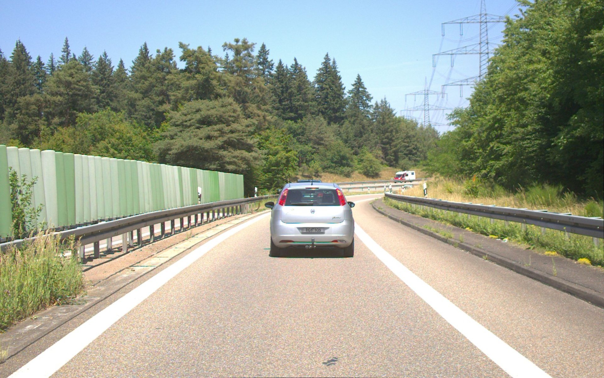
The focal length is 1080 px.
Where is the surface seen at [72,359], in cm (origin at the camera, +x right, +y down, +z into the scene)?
(-188, 143, 891)

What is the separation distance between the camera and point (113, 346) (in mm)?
9753

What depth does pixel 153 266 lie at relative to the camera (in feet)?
61.4

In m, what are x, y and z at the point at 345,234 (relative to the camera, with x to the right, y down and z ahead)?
(0.85, 0.91, 19.95)

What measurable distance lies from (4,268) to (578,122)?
3761cm

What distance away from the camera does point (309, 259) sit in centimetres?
2055

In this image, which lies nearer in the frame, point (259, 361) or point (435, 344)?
point (259, 361)

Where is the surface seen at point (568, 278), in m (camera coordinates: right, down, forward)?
(3.90, 1.34, 15.64)

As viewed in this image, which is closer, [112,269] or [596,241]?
[112,269]

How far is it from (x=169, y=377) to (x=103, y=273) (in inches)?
371

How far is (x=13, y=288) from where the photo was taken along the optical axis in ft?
35.9

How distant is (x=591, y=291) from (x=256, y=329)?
16.9ft

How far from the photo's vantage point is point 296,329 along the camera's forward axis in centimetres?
1101

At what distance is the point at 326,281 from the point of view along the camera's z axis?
52.9 ft

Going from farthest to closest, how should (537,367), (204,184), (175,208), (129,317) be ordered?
(204,184) > (175,208) > (129,317) > (537,367)

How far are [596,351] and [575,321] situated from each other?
2233 mm

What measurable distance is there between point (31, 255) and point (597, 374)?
6325 mm

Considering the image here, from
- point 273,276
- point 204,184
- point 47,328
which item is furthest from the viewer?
point 204,184

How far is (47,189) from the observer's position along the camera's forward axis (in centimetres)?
1597

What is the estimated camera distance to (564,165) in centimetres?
4799

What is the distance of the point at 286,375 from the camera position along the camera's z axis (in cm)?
833

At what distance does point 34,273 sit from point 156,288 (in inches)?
116

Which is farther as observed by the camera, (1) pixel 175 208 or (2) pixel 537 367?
(1) pixel 175 208
